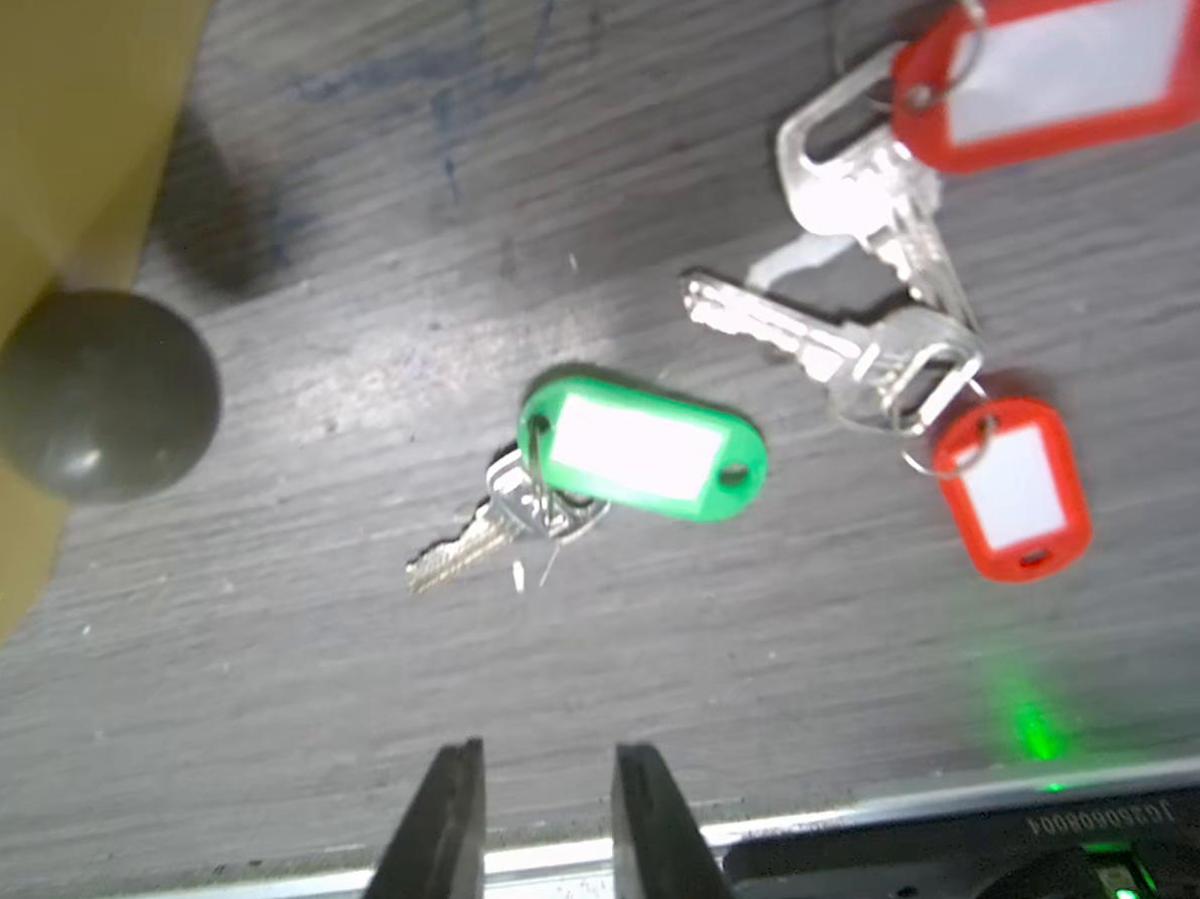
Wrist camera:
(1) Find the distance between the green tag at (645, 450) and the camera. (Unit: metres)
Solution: 0.128 metres.
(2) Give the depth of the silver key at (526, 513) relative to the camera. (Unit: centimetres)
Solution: 14.1 centimetres.
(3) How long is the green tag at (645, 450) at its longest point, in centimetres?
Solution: 4.8 centimetres.
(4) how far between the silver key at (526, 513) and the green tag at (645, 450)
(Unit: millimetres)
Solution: 29 millimetres.
